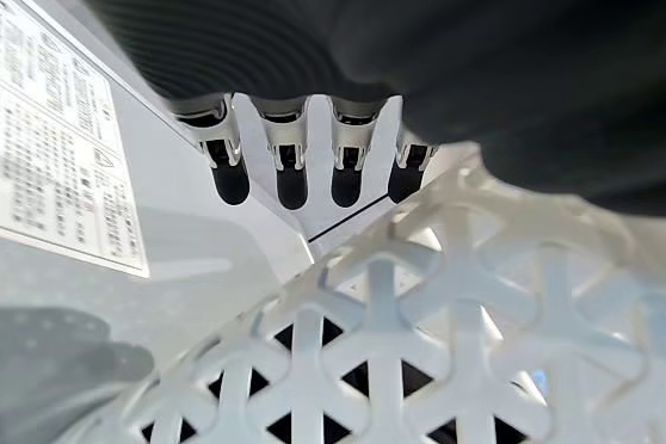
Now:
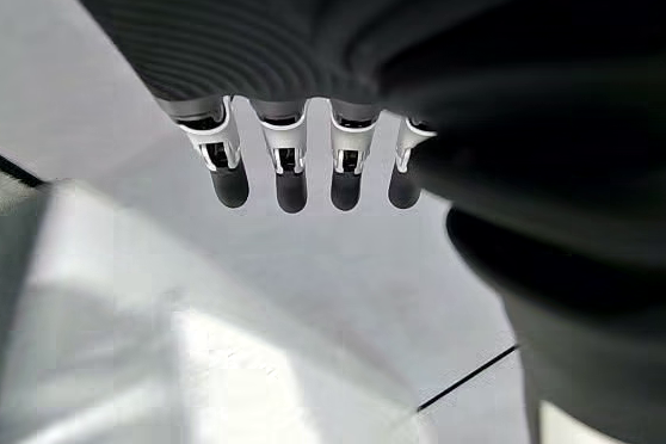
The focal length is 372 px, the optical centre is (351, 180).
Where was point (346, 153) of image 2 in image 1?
on the gripper
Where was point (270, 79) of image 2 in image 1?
on the gripper
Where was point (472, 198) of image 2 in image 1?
on the gripper
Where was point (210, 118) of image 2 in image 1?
on the gripper
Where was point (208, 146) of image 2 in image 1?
on the gripper
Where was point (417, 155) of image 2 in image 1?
on the gripper
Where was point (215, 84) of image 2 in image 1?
on the gripper
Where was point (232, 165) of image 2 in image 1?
on the gripper
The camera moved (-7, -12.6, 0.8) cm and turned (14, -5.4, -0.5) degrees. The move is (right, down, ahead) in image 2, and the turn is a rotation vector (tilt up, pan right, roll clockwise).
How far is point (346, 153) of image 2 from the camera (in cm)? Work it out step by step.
Same point in image 1: it moves with the camera, so can't triangulate
Estimated depth ~ 15.2 cm
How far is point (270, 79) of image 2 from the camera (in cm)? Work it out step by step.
Same point in image 1: it moves with the camera, so can't triangulate
Estimated depth ~ 8.2 cm
